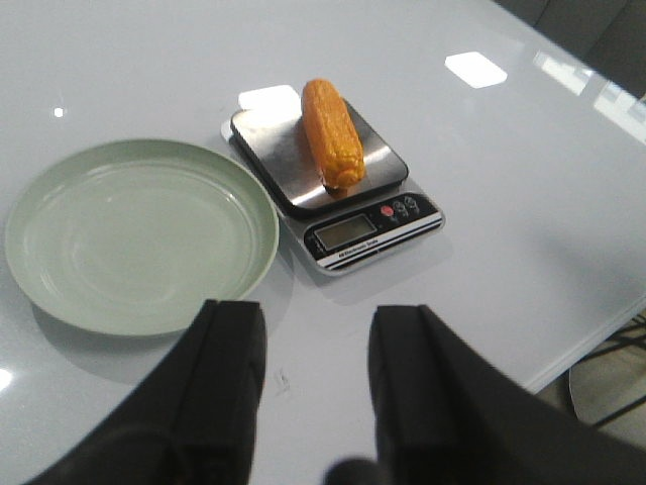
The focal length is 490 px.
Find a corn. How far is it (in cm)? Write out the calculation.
Pixel: (335, 143)
Edge pixels: (308, 141), (352, 125)
Span in the image = √((352 - 308)² + (141 - 125)²) = 47 px
True span ≈ 4.1 cm
Depth = focal length · true span / span in the image = 490 · 4.1 / 47 = 42.7 cm
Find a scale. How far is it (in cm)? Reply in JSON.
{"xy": [344, 229], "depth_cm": 42.8}
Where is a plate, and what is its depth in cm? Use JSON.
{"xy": [133, 231], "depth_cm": 40.2}
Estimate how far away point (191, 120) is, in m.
0.52
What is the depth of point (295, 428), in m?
0.33
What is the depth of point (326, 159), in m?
0.42
